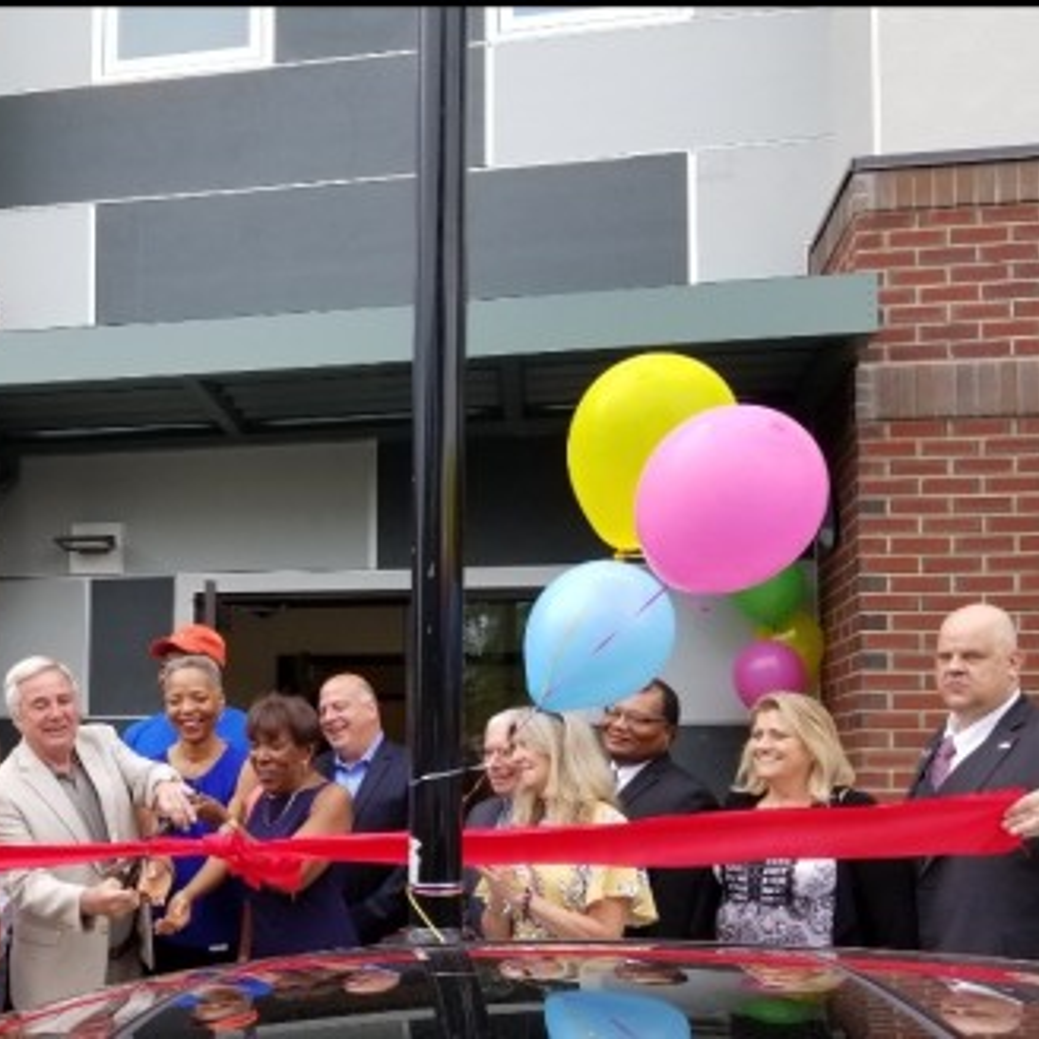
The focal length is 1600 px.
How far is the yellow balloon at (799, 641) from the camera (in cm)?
709.0
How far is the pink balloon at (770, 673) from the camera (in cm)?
692.2
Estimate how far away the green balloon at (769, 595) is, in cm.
707.8
